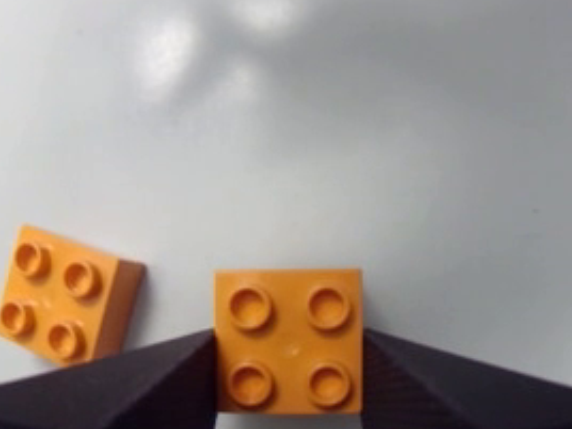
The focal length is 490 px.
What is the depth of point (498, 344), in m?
0.121
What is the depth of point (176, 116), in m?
0.137
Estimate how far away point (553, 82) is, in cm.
13.1
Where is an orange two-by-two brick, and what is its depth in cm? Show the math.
Pixel: (289, 316)
Edges: (288, 269), (288, 415)
Size in pixels = 415 - 269 = 146 px
Real size ~ 3.2 cm
Distance = focal length * real size / size in pixels = 490 * 3.2 / 146 = 10.7 cm
